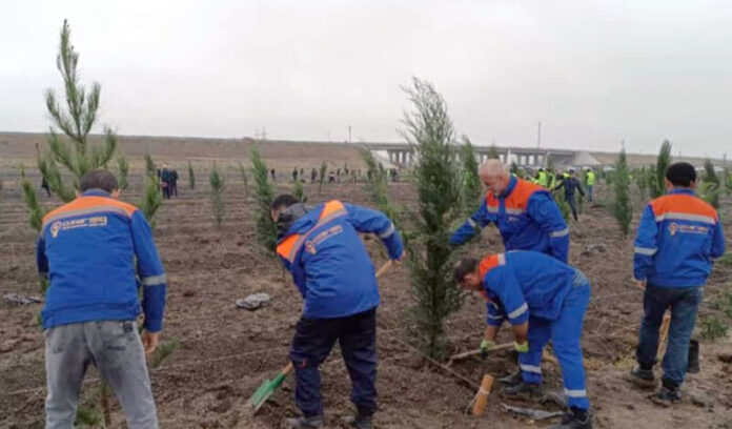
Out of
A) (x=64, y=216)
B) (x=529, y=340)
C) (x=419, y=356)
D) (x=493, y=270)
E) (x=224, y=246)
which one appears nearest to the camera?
(x=64, y=216)

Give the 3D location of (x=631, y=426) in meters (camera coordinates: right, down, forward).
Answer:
(2.14, 1.70, 4.21)

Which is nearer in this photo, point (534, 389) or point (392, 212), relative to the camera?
point (534, 389)

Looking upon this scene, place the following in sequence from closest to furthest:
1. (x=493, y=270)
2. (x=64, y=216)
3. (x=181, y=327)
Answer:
(x=64, y=216)
(x=493, y=270)
(x=181, y=327)

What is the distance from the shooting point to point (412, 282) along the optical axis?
17.5 feet

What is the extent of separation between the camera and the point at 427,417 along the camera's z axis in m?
4.30

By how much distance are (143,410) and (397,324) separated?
405cm

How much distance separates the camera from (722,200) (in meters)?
29.0

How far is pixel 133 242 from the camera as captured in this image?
3.26 metres

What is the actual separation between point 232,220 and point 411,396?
14.0 m

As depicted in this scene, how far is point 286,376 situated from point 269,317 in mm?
2425

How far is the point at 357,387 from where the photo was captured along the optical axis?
3.95m

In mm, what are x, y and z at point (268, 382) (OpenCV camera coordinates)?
(-815, 1405, 4383)

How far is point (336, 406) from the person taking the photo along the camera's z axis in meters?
4.46

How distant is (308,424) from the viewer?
12.9ft

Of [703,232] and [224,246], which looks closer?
[703,232]

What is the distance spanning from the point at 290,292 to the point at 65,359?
18.2 feet

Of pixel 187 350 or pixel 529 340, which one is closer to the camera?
pixel 529 340

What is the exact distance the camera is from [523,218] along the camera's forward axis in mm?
4727

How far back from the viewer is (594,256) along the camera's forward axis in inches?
459

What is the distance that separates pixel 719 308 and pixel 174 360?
7.50 meters

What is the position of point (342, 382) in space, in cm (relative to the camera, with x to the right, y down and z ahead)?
(-22, 158, 493)

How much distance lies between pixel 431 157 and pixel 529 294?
1.71 meters
